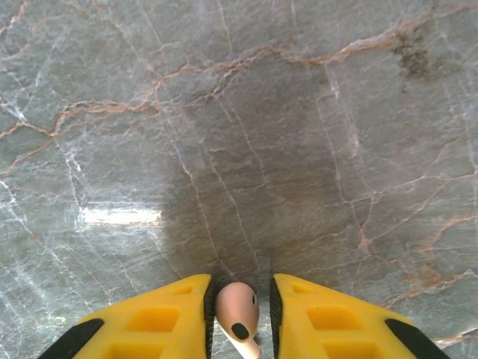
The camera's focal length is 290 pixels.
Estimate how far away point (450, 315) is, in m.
0.092
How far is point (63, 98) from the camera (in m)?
0.076
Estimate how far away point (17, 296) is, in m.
0.099
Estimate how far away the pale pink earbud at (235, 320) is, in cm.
8.7
